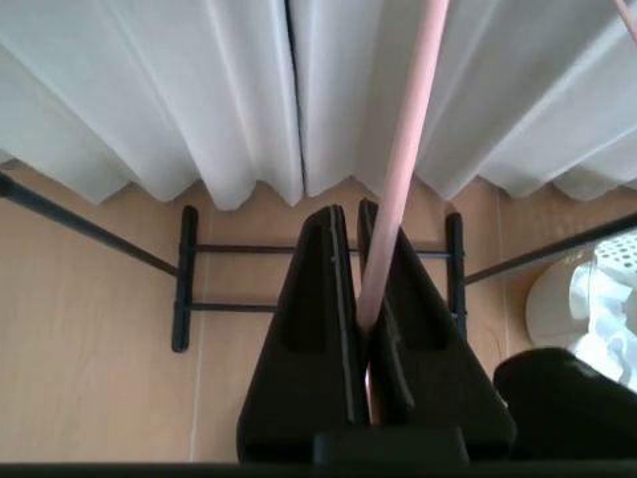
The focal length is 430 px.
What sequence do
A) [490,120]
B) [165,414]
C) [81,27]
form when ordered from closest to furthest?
[81,27] < [490,120] < [165,414]

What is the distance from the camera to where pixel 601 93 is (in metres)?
0.715

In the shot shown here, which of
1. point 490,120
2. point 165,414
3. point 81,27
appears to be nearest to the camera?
point 81,27

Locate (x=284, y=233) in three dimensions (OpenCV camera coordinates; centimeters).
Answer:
(-9.8, -1.7, 124.0)

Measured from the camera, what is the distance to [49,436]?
1081mm

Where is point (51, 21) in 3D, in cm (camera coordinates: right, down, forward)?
(-33.5, -27.2, 53.3)

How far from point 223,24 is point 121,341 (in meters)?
0.918

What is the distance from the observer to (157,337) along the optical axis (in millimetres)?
1169

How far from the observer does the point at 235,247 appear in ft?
3.999

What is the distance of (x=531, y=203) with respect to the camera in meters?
1.276

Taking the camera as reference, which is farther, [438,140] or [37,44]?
[438,140]

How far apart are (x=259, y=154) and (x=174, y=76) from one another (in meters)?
0.353

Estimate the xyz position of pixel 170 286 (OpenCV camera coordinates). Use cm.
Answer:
(-41.8, 13.3, 121.0)

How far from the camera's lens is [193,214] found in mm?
1231

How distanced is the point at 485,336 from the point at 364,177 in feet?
1.784

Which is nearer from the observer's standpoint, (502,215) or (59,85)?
(59,85)

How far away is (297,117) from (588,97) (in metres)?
0.502

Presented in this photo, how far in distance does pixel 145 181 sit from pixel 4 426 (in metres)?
0.740

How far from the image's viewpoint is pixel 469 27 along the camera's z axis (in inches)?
23.16

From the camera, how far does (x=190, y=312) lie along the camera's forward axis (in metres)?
1.188

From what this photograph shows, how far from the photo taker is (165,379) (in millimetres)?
1136

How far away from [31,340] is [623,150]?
60.80 inches
